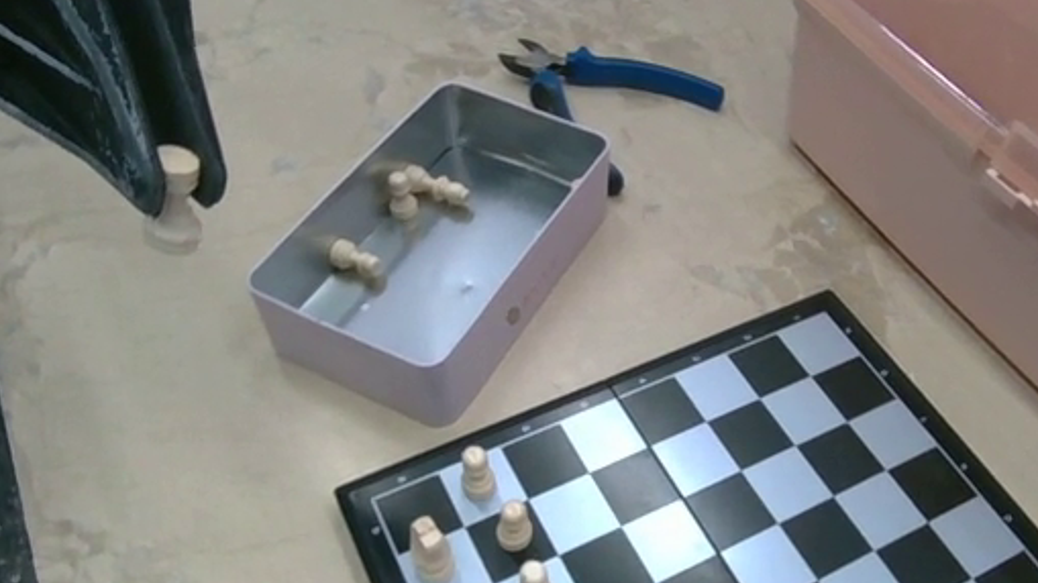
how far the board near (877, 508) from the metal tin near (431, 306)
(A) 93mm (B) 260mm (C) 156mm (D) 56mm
(B) 260mm
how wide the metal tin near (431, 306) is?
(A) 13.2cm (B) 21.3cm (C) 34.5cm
(A) 13.2cm
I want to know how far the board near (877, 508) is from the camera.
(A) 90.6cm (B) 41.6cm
(B) 41.6cm
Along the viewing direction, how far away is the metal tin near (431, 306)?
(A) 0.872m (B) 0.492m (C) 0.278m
(B) 0.492m
